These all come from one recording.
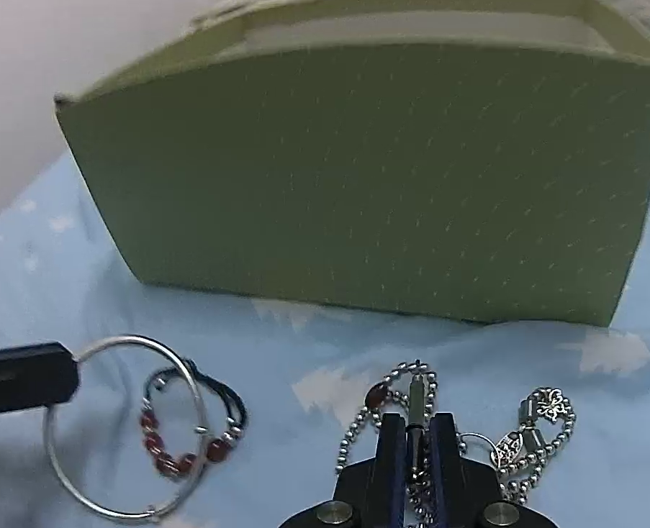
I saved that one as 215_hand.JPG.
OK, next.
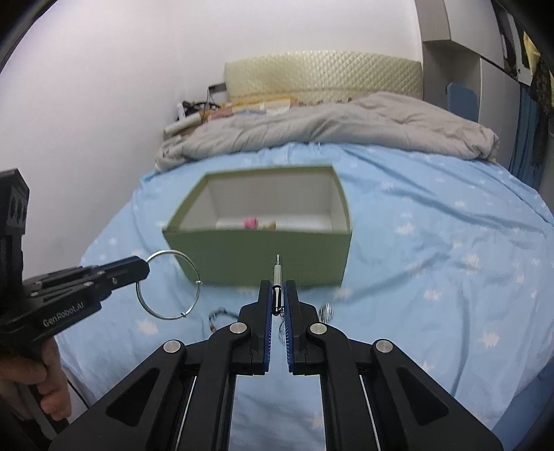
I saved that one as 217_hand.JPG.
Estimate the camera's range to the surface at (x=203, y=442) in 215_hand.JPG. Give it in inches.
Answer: ~5.8 inches.
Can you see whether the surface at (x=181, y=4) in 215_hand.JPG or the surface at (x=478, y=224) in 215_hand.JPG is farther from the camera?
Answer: The surface at (x=181, y=4) in 215_hand.JPG.
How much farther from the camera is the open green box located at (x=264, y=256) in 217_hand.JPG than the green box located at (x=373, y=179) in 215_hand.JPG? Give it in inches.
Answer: 4.7 inches.
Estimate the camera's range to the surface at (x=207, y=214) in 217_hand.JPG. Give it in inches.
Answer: ~15.6 inches.
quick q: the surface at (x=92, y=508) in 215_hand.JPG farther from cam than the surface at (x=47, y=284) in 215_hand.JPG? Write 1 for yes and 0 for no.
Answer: 0
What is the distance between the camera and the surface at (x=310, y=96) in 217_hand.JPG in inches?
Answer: ~59.3 inches.
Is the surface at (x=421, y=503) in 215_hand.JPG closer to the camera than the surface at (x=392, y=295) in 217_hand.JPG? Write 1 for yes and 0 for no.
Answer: 1
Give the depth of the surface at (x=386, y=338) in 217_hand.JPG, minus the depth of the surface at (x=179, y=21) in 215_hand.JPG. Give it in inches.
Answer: -43.3 inches.
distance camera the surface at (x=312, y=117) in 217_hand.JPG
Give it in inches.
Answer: ~28.4 inches.
